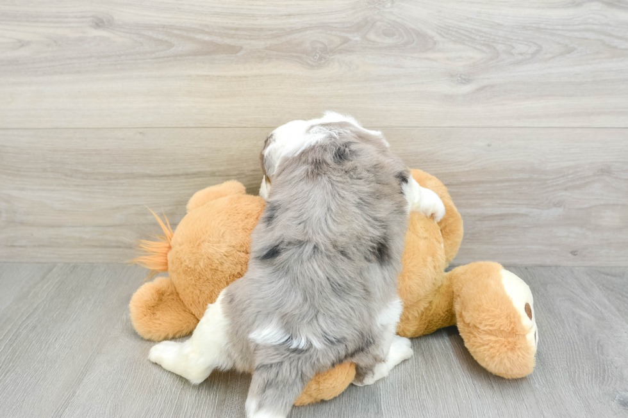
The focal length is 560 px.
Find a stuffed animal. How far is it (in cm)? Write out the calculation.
Position in the image: (421, 285)
Edges: (136, 259), (533, 310)
Size in the image = √((533 − 136)² + (310 − 259)²) = 400 px
Physical size ≈ 43.0 cm
Distance = focal length × physical size ÷ size in the image = 560 × 43.0 ÷ 400 = 60.2 cm
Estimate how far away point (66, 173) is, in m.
0.74
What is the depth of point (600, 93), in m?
0.67
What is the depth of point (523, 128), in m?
0.69
